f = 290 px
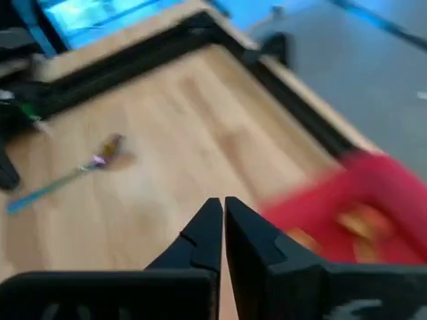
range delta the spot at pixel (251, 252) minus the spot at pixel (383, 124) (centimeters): -129
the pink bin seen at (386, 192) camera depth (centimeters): 25
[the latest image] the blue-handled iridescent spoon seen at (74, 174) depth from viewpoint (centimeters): 36
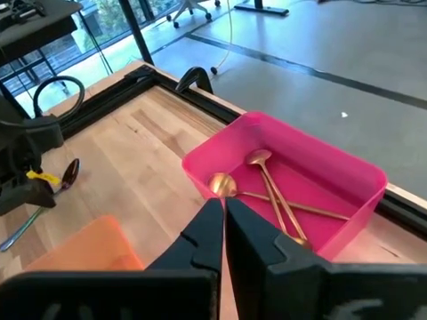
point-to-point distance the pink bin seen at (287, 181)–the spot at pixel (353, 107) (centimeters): 156
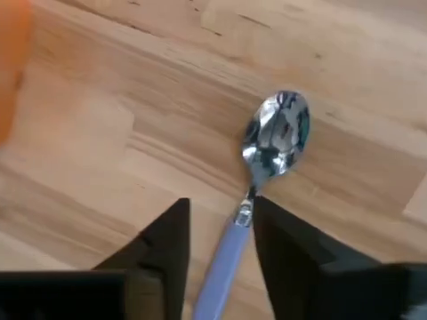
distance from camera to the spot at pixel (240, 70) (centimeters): 17
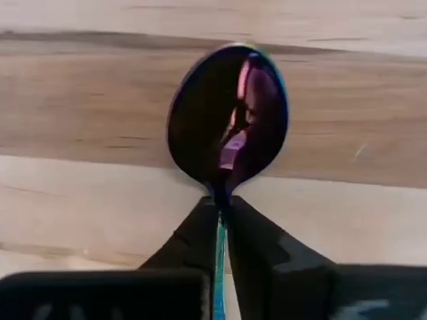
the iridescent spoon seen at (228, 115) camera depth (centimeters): 9
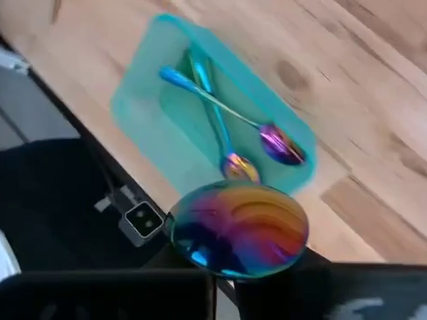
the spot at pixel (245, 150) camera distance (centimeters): 31
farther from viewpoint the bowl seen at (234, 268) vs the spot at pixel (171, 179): spot at pixel (171, 179)
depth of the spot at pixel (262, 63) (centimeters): 28
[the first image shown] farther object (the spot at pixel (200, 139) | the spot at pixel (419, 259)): spot at pixel (200, 139)
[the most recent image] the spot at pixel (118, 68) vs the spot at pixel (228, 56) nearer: spot at pixel (228, 56)
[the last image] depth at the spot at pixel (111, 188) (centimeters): 40
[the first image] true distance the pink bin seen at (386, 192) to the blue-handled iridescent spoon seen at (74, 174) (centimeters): 35
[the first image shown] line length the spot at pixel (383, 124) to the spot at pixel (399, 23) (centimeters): 82
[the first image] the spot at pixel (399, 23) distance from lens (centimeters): 176
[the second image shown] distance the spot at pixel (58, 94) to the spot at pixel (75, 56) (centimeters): 70
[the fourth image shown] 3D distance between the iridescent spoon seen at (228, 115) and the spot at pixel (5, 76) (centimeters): 7
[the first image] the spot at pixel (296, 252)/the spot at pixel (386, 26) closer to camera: spot at pixel (296, 252)
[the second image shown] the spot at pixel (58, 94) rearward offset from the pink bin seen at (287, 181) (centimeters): 234
